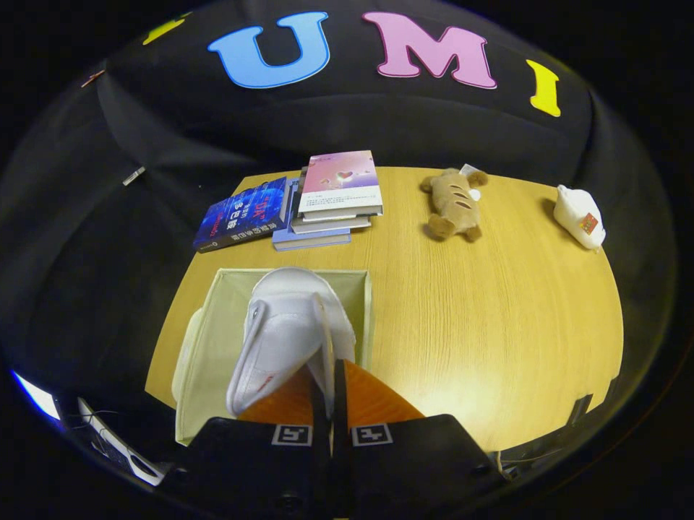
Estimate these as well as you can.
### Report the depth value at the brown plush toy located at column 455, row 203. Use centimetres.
44.4 cm

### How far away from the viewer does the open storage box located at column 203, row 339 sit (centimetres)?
23.6 cm

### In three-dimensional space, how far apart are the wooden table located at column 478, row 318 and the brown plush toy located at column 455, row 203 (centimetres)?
26.4 cm

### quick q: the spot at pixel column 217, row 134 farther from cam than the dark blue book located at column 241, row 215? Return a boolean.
True

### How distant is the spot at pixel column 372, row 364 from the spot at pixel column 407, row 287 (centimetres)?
16.6 cm

